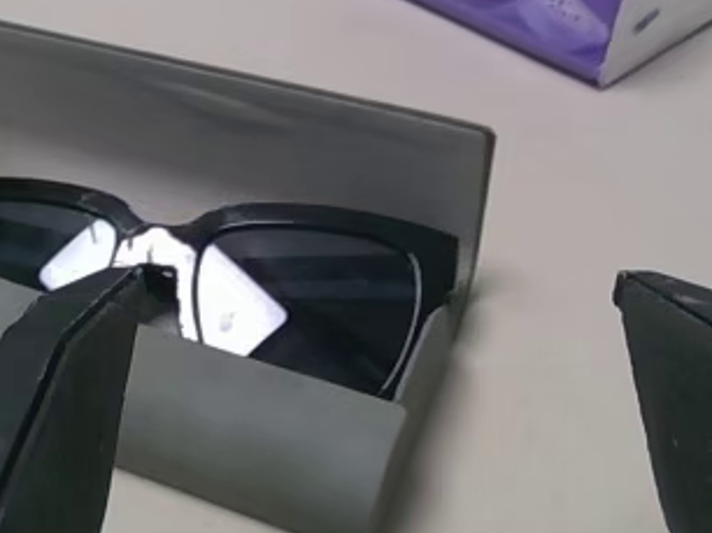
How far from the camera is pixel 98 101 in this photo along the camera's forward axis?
0.25m

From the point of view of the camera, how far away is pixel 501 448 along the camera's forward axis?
20.9 centimetres

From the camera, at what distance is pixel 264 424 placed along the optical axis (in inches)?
7.19

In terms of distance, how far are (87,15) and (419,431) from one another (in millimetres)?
224

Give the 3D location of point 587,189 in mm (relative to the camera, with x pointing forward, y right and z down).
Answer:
(280, 68, -23)

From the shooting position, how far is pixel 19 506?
0.268ft

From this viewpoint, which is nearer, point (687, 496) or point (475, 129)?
point (687, 496)

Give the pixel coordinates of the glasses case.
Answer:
(294, 438)

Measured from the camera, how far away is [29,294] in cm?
19.7

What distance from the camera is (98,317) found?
0.350 ft

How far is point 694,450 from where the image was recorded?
0.11 metres

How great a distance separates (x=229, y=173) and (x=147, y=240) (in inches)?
1.50

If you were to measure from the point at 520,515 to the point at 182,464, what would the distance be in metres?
0.07

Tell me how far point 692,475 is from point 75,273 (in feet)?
0.52

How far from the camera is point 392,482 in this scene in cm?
19.1

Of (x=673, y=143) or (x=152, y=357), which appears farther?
(x=673, y=143)

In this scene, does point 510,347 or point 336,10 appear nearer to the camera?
point 510,347

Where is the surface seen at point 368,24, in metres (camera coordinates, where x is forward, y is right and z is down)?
(0.349, 0.004, -0.092)
